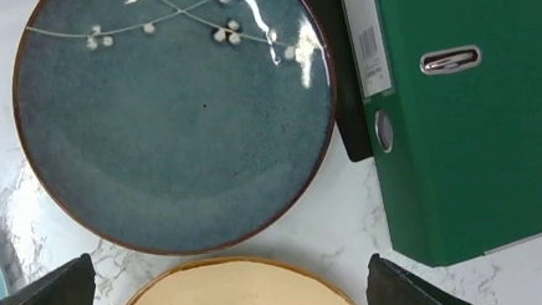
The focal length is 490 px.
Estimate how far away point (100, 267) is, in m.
0.352
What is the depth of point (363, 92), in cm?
33.6
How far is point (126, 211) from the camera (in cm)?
33.1
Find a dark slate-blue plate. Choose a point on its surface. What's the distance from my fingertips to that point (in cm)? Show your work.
Where the fingertips would meet: at (228, 270), depth ≈ 14.9 cm
Dark slate-blue plate: at (175, 89), depth ≈ 33.8 cm
Ahead = object depth - fingertip depth = 33.8 - 14.9 = 18.9 cm
Right of the fingertips ≈ -3.9 cm
Down from the fingertips ≈ -10.0 cm
Straight-line distance = sqrt(ahead^2 + right^2 + down^2) = sqrt(18.9^2 + (-3.9)^2 + (-10.0)^2) = 21.7 cm
